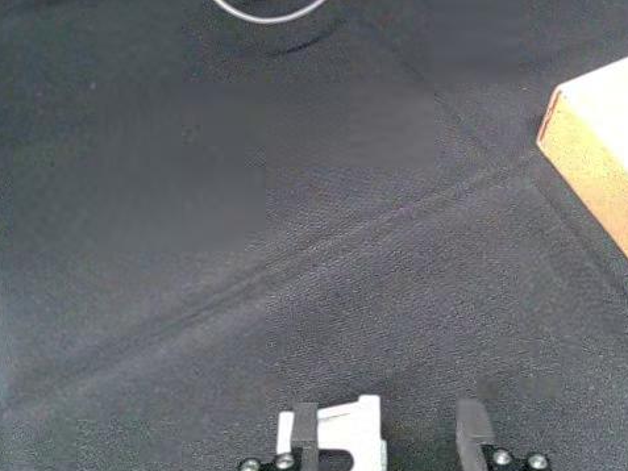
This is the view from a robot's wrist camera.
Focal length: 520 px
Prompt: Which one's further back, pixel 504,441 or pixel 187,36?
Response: Pixel 187,36.

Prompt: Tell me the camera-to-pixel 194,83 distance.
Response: 30.6 cm.

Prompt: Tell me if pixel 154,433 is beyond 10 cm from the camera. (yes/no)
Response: Yes.

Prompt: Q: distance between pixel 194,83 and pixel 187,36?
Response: 4.1 cm.

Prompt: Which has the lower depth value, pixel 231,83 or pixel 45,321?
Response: Pixel 45,321.

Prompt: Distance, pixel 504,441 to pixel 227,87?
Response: 23.2 cm.

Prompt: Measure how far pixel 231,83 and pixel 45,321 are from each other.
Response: 15.9 cm.

